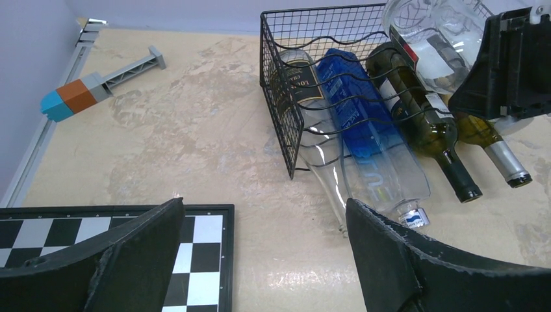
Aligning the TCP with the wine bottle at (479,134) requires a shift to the right.
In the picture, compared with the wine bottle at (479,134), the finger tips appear lower.
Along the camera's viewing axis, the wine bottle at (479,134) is 43.3 centimetres out.
